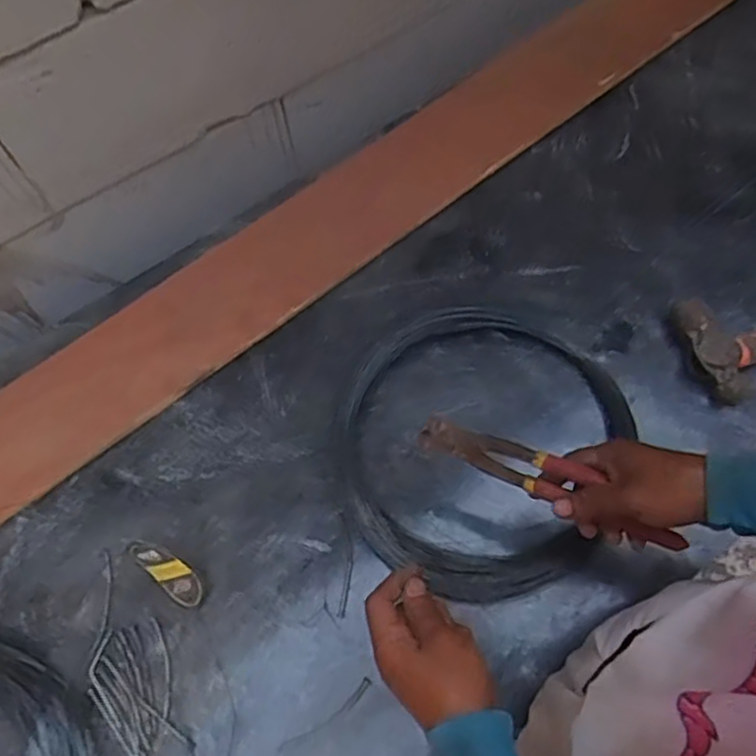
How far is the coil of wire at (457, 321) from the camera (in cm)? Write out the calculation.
Endpoints: (527, 325), (392, 569)
Physical size ≈ 28.1 cm
Size in the image = √((527 − 392)² + (569 − 325)²) = 279 px
Focal length ≈ 710 px
Depth = focal length × physical size ÷ size in the image = 710 × 28.1 ÷ 279 = 71.5 cm
